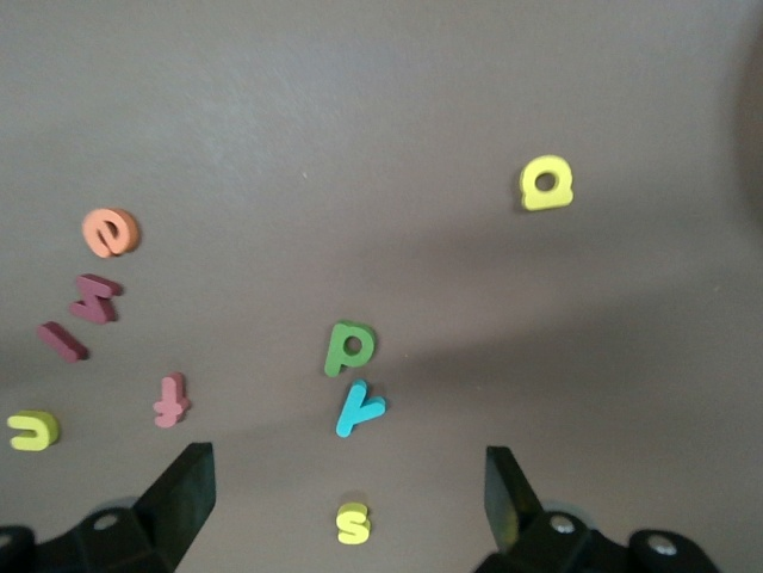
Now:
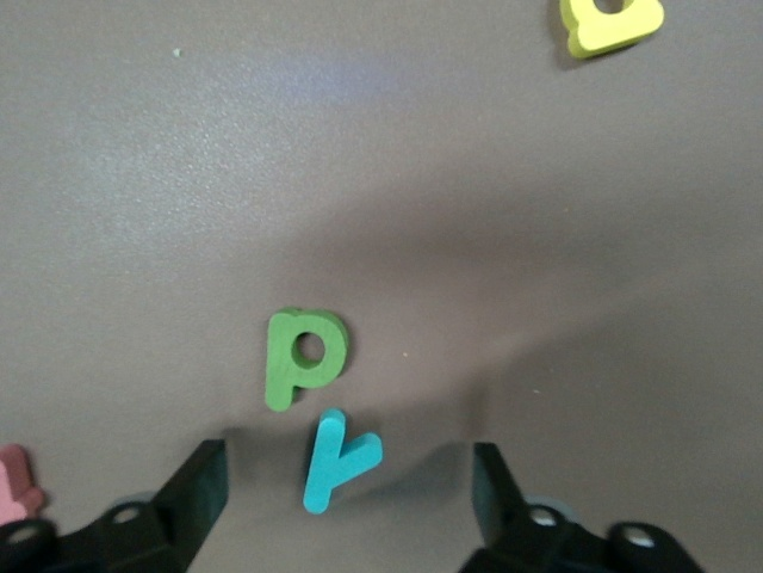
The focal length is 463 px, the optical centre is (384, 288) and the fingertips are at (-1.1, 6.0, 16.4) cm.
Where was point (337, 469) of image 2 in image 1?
[358, 414]
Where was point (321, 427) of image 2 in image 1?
[352, 390]
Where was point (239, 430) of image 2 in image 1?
[306, 384]
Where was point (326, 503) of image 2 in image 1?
[348, 432]
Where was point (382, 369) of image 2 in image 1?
[392, 361]
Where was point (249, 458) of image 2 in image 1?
[308, 400]
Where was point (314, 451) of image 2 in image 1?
[345, 403]
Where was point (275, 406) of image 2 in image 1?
[329, 374]
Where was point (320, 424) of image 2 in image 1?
[351, 387]
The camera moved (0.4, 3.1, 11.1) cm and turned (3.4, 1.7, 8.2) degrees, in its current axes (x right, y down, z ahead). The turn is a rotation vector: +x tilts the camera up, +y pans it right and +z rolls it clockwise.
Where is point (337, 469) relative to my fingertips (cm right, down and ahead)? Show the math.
Same point in image 1: (358, 414)
Lens distortion: small
With the camera's turn undone = (358, 414) rotated by (-3.4, -1.7, -8.2) degrees = (364, 448)
Parallax in x = 364 - 337 = 27 px
Pixels from centre = 364 - 384 = -20 px
Depth = (focal length * move right - pixels from centre * move ahead) / parallax = (463 * 0.4 - (-20) * 11.1) / 27 = (185.2 - (-222)) / 27 = 407.2 / 27 = 15.1 cm
Right of the camera = (x - centre x) * depth / focal length = (337 - 384) * 15.1 / 463 = -1.5 cm
Down from the camera = (y - centre y) * depth / focal length = (469 - 288) * 15.1 / 463 = 5.9 cm
From the fingertips = (right, down, depth) - fingertips = (-1.5, 5.9, 15.1) - (-1.1, 6.0, 16.4) = (-0.4, -0.1, -1.3) cm
Between the fingers? yes
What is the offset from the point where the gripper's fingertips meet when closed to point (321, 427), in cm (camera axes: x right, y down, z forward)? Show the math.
Same point in image 1: (352, 390)
Lens distortion: small
With the camera's turn undone = (352, 390) rotated by (-3.4, -1.7, -8.2) degrees = (355, 424)
Parallax in x = 355 - 321 = 34 px
Pixels from centre = 355 - 384 = -29 px
Depth = (focal length * move right - pixels from centre * move ahead) / parallax = (463 * 0.4 - (-29) * 11.1) / 34 = (185.2 - (-321.9)) / 34 = 507.1 / 34 = 14.9 cm
Right of the camera = (x - centre x) * depth / focal length = (321 - 384) * 14.9 / 463 = -2.0 cm
Down from the camera = (y - centre y) * depth / focal length = (427 - 288) * 14.9 / 463 = 4.5 cm
From the fingertips = (right, down, depth) - fingertips = (-2.0, 4.5, 14.9) - (-1.1, 6.0, 16.4) = (-0.9, -1.5, -1.5) cm
Between the fingers? maybe
